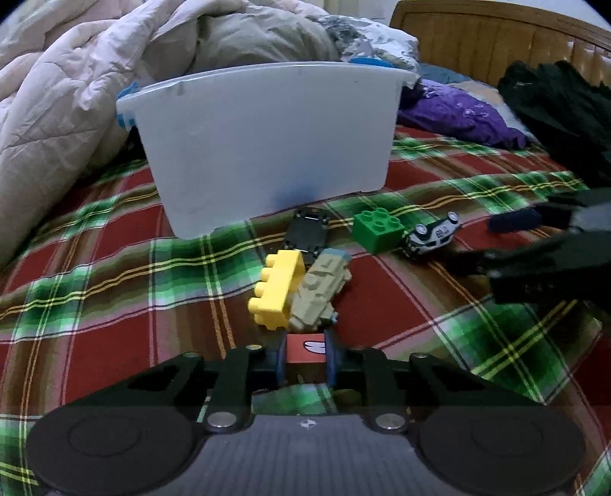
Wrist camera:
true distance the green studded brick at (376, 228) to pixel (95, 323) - 23 cm
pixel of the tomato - no tomato in this image
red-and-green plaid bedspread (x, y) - (114, 298)
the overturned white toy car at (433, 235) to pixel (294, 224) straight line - 11 cm
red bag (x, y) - can't see any red bag
